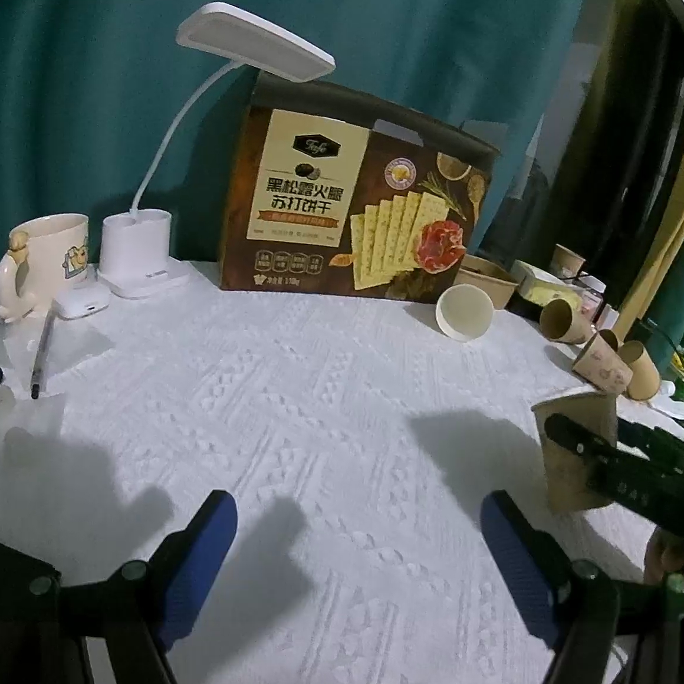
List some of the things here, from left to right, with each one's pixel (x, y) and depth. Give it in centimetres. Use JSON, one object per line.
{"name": "brown cardboard box", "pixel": [334, 189], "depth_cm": 35.4}
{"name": "brown paper bowl", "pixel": [500, 286], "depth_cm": 55.8}

